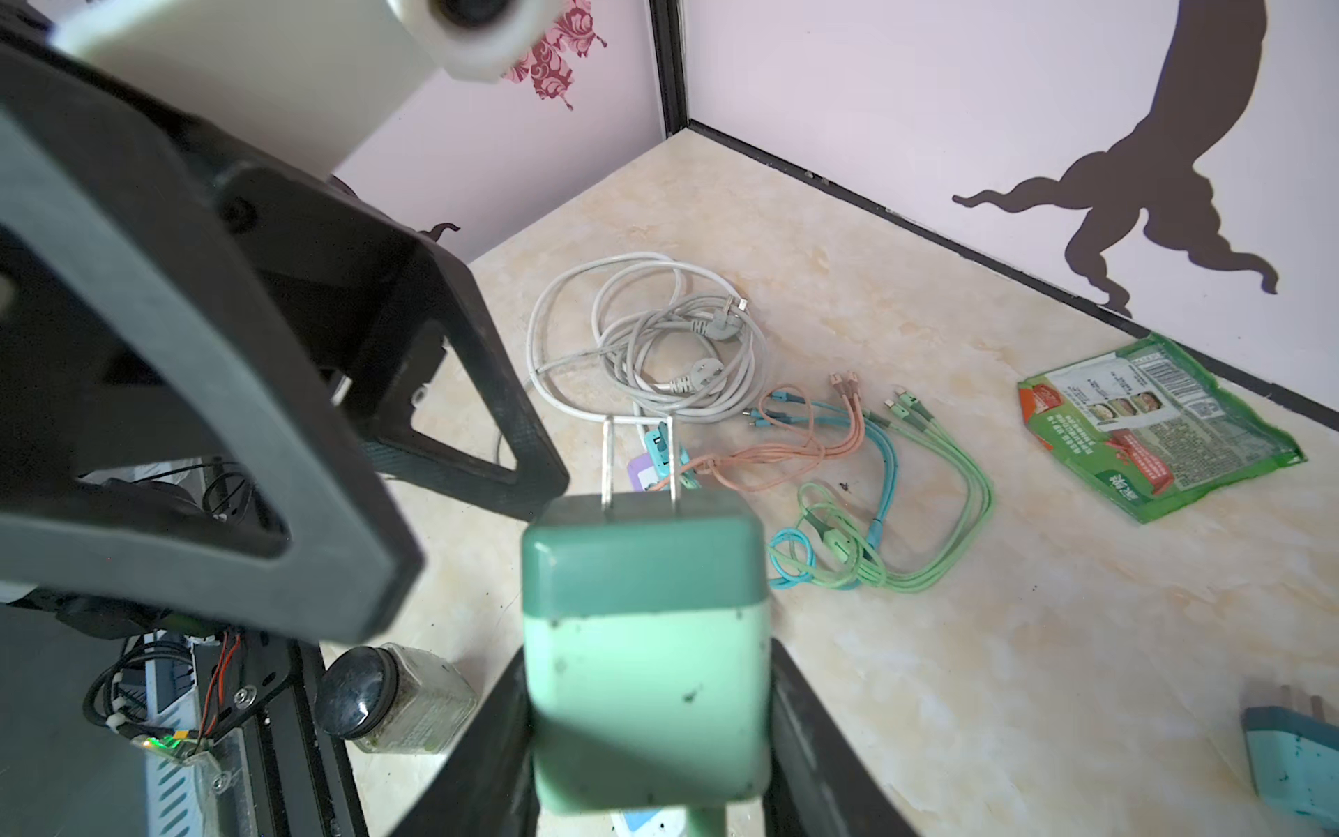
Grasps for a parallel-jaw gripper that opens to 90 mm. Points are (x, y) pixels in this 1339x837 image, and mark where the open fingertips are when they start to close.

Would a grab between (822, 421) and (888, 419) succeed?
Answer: Yes

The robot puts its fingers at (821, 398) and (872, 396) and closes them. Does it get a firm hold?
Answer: Yes

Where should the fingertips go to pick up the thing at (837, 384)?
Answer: [[828, 409], [874, 409]]

